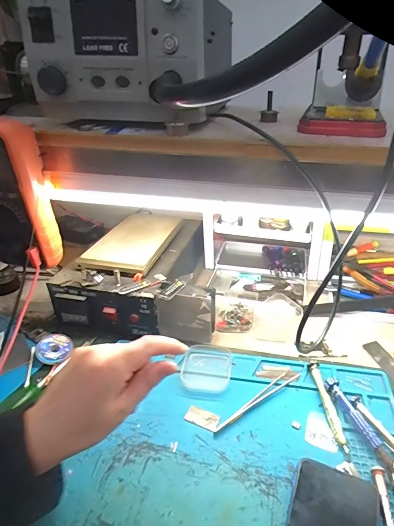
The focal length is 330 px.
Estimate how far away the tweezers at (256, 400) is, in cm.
39.8
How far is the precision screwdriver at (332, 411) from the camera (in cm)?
38.9
